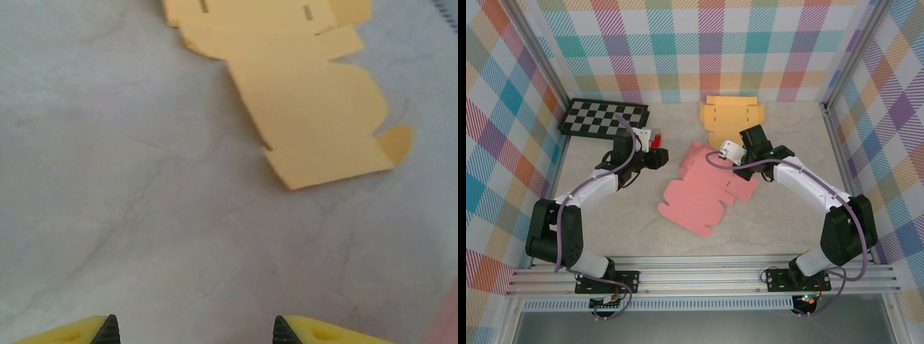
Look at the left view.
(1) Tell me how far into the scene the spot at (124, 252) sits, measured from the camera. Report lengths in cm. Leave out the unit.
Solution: 23.8
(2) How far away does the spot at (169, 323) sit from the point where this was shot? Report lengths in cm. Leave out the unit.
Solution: 23.0
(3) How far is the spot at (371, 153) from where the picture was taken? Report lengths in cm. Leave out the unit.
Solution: 40.1
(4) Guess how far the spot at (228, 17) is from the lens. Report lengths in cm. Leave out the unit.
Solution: 39.9
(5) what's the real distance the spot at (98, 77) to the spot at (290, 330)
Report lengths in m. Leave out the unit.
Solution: 0.266
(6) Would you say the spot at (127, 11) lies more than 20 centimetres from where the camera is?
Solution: Yes
